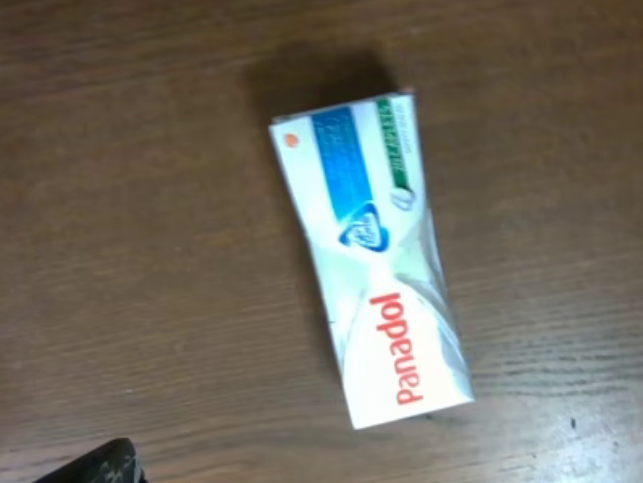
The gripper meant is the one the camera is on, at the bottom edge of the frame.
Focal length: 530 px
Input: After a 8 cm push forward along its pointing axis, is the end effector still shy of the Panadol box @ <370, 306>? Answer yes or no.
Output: yes
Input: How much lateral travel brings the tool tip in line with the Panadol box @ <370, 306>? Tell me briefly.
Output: About 0.9 cm left, I think.
